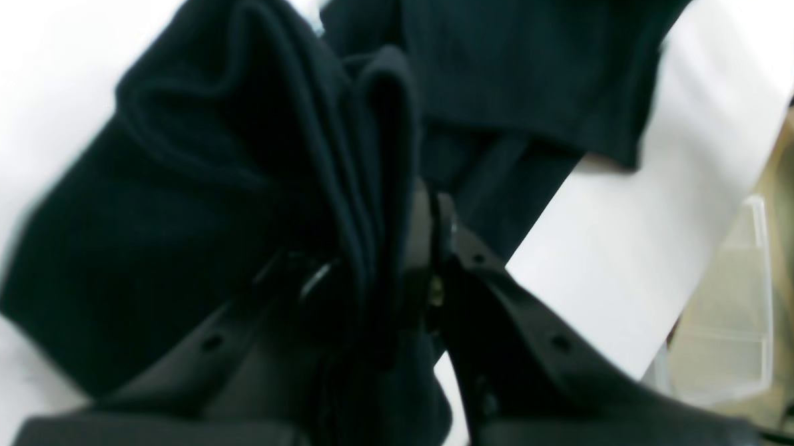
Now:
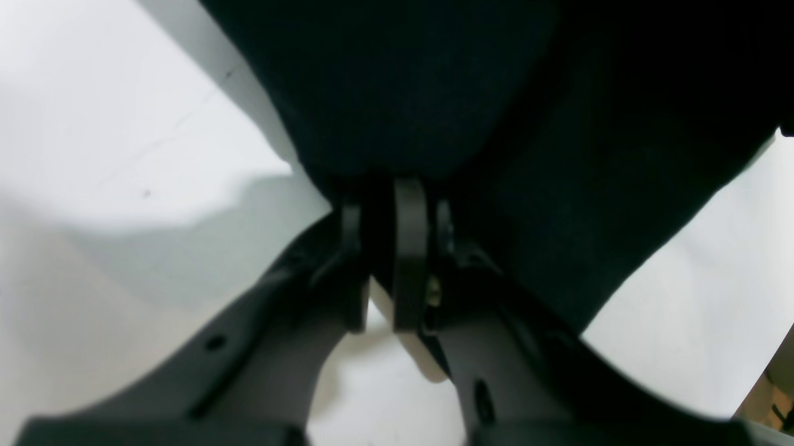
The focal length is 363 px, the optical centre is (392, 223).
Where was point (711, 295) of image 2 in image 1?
hidden
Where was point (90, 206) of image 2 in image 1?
[0, 423]
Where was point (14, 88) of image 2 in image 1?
out of view
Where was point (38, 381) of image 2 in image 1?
out of view
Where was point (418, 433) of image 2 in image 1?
out of view
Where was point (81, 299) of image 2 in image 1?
out of view
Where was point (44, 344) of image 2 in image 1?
out of view
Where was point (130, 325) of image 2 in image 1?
out of view
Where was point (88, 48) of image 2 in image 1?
out of view
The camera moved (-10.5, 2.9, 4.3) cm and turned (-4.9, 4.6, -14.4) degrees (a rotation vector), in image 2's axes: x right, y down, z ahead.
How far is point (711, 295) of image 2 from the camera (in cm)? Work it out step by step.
In image 1: hidden, so can't triangulate
Estimated depth: about 18.1 cm
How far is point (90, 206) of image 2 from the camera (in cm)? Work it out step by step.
In image 1: (0, 423)
Lens distortion: too large to triangulate
Estimated depth: about 8.5 cm
